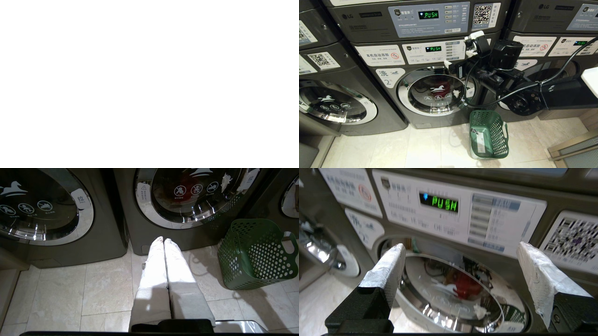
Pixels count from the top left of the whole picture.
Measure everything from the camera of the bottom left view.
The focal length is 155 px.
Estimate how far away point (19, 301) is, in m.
1.034
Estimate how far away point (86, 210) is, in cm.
70.2
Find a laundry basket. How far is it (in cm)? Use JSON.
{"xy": [257, 254], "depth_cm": 99.6}
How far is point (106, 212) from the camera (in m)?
0.754
